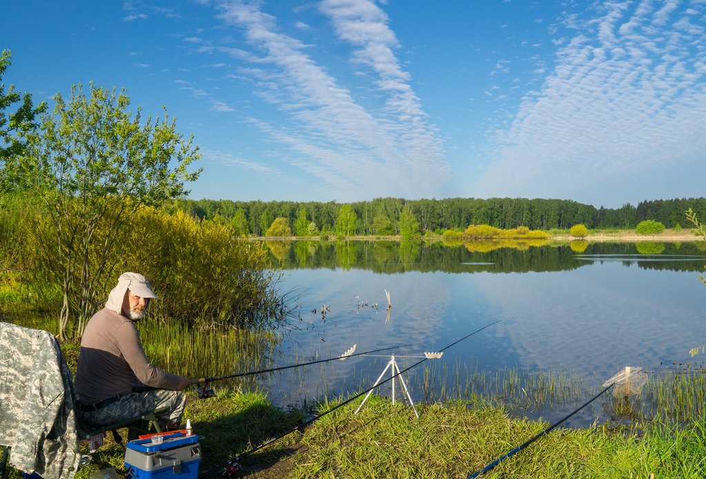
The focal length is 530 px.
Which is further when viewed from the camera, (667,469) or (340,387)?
(340,387)

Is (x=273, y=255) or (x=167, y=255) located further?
(x=273, y=255)

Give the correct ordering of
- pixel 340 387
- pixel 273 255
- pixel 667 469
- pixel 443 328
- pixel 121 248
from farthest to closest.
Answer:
1. pixel 273 255
2. pixel 443 328
3. pixel 121 248
4. pixel 340 387
5. pixel 667 469

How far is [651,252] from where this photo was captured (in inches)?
2135

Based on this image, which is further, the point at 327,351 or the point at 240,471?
the point at 327,351

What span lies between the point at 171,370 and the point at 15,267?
41.6 feet

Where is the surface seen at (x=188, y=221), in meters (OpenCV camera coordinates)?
(-4.38, -0.47, 14.02)

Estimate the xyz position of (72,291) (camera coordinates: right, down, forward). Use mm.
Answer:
(-6508, 1206, 12195)

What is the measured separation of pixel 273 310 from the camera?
1673 centimetres

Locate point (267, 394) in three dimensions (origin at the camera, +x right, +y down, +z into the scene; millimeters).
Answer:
(-1408, 2559, 8703)

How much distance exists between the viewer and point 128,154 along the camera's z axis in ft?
34.0

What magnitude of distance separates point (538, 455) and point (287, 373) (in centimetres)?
595

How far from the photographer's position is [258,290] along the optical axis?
1555 centimetres

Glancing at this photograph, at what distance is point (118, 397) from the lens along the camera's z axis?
424 centimetres

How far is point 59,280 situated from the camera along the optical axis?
1213 centimetres

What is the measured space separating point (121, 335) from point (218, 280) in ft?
33.0

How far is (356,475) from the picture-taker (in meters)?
4.71

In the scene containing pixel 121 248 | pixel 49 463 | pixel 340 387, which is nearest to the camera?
pixel 49 463

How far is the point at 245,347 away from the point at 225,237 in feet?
10.5

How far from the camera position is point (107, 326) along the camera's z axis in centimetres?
413

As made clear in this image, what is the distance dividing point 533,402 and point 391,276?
2265cm

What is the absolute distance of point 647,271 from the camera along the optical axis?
106 ft

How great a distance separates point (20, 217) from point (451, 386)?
16419mm
